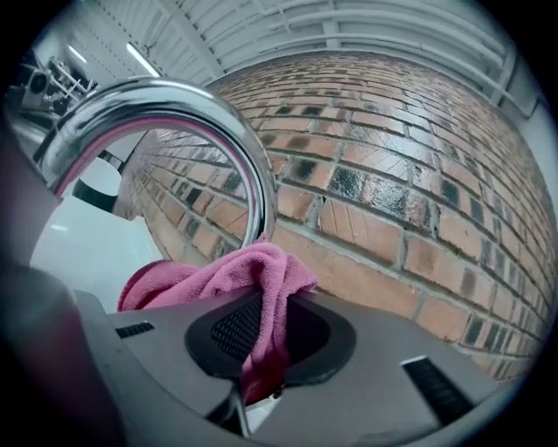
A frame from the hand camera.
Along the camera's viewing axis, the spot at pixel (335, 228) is 16.2 centimetres out.
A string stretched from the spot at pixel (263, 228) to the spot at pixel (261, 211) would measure 1.7 centimetres.
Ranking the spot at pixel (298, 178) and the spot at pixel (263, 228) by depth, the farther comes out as the spot at pixel (298, 178).
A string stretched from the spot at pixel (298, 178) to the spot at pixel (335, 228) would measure 9.7 centimetres.
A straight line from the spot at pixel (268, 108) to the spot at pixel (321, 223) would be 37.3 centimetres long.
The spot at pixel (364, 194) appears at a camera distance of 16.2 centimetres.
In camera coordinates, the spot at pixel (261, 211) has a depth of 9.2 centimetres.
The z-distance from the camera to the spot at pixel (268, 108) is 31.7 centimetres.
